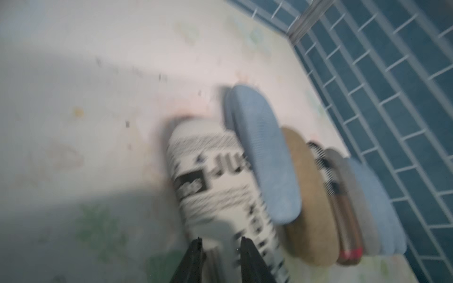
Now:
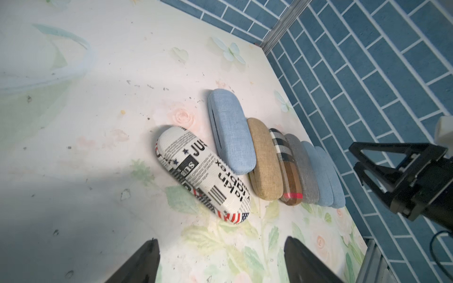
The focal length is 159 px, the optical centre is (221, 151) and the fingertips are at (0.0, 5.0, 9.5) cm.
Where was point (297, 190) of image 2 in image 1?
[357, 242]
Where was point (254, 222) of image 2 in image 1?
out of view
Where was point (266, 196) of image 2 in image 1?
[319, 264]
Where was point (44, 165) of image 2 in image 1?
out of view
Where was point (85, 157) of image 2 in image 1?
out of view
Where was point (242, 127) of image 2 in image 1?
[279, 143]
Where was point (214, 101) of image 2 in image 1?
[237, 101]
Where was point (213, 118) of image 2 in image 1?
[234, 125]
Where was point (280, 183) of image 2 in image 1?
[334, 235]
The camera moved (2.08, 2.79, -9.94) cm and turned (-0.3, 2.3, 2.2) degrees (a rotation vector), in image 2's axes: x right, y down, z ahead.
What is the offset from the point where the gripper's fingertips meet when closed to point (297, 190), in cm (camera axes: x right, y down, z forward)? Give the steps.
In image 1: (357, 242)
Lens distortion: small
Without the rotation = (357, 242) rotated by (0.3, -2.3, -2.2) degrees = (349, 233)
Parallax in x = 349 − 297 = 52 px
Pixels from centre = 349 − 221 = 128 px
Depth = (focal length × move right − pixels from centre × move ahead) ÷ parallax = (159 × 2.08 − 128 × (-9.94)) ÷ 52 = (330.72 − (-1272.32)) ÷ 52 = 1603.04 ÷ 52 = 30.8 cm
Right of the camera ≈ 14.9 cm
Down from the camera ≈ 7.1 cm
From the fingertips = (right, down, depth) − fingertips = (14.9, 7.1, 30.8) − (0.0, 5.0, 9.5) = (14.9, 2.1, 21.3) cm
Between the fingers? no
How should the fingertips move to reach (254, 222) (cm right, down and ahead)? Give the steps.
In image 1: out of view, so can't triangulate
Estimated depth ≈ 26.4 cm
Right of the camera ≈ 5.5 cm
Down from the camera ≈ 11.0 cm
From the fingertips = (right, down, depth) − fingertips = (5.5, 11.0, 26.4) − (0.0, 5.0, 9.5) = (5.5, 6.0, 16.9) cm
Between the fingers? no
